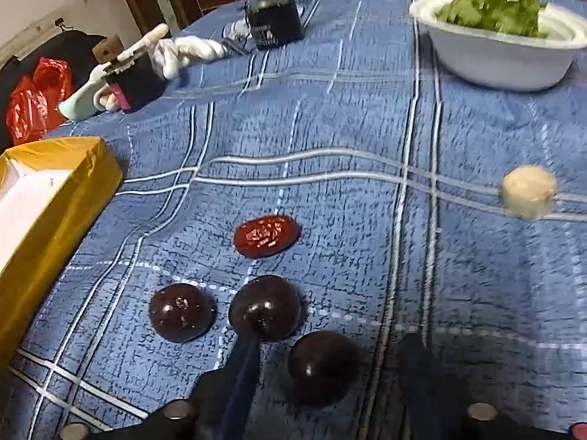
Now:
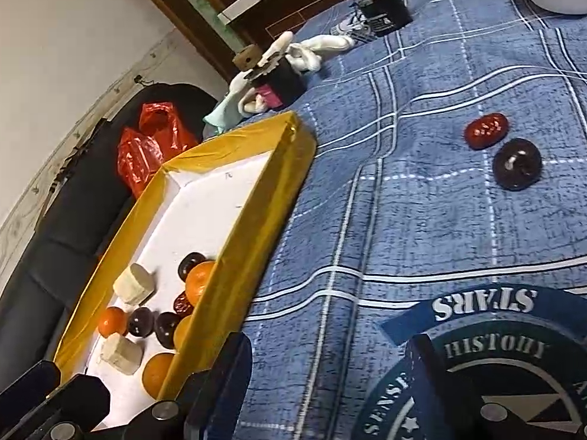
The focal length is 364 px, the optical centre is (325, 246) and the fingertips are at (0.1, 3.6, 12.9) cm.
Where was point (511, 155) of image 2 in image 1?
[254, 302]
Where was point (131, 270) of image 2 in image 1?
out of view
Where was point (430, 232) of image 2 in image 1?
[152, 352]
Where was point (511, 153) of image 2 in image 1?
[253, 299]
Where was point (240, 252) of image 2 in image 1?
[2, 305]
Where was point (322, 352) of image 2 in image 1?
out of view
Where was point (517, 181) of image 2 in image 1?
[255, 333]
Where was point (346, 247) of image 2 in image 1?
[70, 345]
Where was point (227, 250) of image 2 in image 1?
out of view
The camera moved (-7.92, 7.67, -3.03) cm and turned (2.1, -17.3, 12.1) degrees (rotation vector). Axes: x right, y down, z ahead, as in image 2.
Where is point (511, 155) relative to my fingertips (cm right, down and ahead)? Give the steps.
Match in image 1: (254, 302)
Lens distortion: too large to triangulate
Depth ≈ 16.8 cm
Right of the camera ≈ 9.7 cm
Down from the camera ≈ -4.8 cm
Offset = (right, down, depth) - fingertips = (9.7, -4.8, 16.8) - (0.1, 3.6, 12.9) = (9.6, -8.4, 3.9) cm
Is that point where the fingertips would close? no
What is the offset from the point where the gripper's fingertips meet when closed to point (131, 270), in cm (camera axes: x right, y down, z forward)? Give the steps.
Match in image 1: out of view, so can't triangulate
Depth ≈ 31.8 cm
Right of the camera ≈ -19.0 cm
Down from the camera ≈ 2.4 cm
Offset = (right, down, depth) - fingertips = (-19.0, 2.4, 31.8) - (0.1, 3.6, 12.9) = (-19.1, -1.2, 18.9) cm
Is that point where the fingertips would close? no
